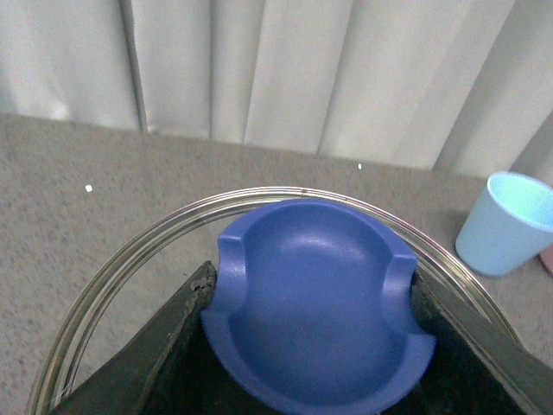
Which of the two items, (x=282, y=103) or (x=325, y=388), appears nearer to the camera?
(x=325, y=388)

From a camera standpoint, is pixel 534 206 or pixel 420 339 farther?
pixel 534 206

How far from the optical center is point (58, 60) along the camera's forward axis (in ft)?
1.237

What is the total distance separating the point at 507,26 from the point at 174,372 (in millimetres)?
475

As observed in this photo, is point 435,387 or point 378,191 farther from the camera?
point 378,191

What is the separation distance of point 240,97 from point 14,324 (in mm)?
309

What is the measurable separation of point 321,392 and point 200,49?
14.57 inches

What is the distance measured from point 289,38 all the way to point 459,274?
0.957 ft

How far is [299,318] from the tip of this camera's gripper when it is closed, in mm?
19

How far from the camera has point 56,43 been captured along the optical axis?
1.195 ft

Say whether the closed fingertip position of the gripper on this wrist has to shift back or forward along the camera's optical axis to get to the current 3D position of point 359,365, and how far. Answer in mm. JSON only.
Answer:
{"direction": "back", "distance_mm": 25}

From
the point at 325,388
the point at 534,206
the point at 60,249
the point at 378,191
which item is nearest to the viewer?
the point at 325,388

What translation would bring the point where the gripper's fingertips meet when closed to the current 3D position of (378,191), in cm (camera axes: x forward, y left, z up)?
(31.7, -11.4, 4.5)

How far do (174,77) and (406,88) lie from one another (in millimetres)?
262

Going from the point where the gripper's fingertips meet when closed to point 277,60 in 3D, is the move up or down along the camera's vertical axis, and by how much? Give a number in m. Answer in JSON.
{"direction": "up", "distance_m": 0.179}

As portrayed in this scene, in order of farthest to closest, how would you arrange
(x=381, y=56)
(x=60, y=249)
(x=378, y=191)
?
(x=378, y=191), (x=381, y=56), (x=60, y=249)

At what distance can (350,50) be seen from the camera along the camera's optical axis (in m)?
0.375

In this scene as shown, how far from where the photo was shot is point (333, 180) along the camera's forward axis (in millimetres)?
421

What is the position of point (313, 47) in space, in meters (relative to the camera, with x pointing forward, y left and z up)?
(0.352, -0.038, 0.170)

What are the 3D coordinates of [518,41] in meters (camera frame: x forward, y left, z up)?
(0.380, -0.270, 0.191)

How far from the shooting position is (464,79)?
0.392 meters

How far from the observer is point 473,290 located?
5.51 inches

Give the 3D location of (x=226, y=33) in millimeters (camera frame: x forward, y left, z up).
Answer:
(363, 52, 190)

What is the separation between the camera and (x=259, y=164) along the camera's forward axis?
1.386 ft

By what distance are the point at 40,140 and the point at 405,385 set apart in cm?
45.8

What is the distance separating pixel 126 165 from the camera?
1.262 ft

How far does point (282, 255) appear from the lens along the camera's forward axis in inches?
3.73
